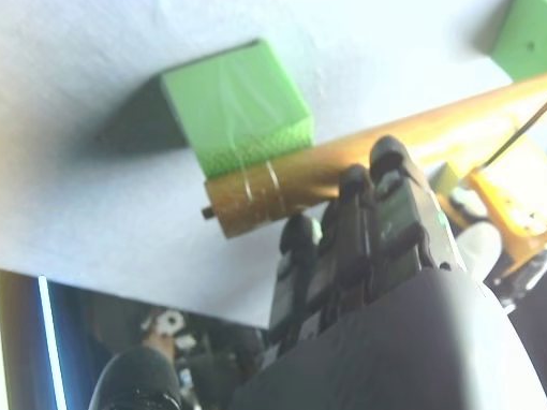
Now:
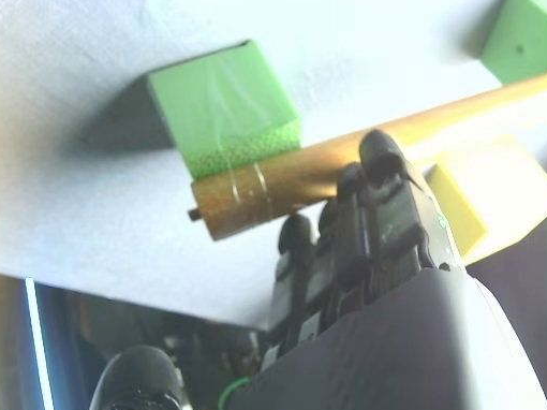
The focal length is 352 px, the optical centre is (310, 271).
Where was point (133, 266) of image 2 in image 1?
[144, 265]
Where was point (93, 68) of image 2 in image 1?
[108, 67]
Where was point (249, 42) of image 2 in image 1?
[260, 40]
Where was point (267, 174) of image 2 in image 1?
[279, 172]
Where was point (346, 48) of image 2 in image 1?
[357, 46]
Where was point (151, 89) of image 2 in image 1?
[165, 88]
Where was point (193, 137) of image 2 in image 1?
[206, 135]
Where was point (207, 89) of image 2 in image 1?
[220, 88]
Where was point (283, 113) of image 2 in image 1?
[294, 111]
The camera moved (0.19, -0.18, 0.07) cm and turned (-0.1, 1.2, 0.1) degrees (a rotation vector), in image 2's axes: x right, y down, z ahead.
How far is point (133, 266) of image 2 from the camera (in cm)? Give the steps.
Match in image 1: (144, 265)
Lens distortion: small
With the camera's turn undone = (144, 265) rotated by (0.1, -1.2, -0.1) degrees = (135, 265)
Shift in x = 135 - 133 = 2 px, too small to triangulate
Estimated depth ≈ 33.3 cm
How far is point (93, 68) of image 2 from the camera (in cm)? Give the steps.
Match in image 1: (108, 67)
Lens distortion: small
With the camera's turn undone = (108, 67) rotated by (0.1, -1.2, -0.1) degrees = (98, 64)
Shift in x = 98 - 93 = 5 px, too small to triangulate
Estimated depth ≈ 17.1 cm
